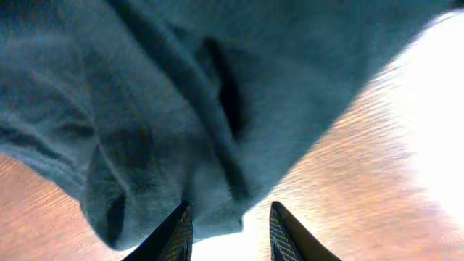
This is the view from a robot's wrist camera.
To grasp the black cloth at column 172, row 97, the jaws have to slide left.
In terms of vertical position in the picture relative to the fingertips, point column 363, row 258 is further down.
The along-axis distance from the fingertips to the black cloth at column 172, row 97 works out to 2.0 centimetres.
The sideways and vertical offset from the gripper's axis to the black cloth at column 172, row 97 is 2.3 centimetres to the left and 4.3 centimetres up.
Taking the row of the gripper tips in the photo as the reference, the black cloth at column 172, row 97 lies above it.
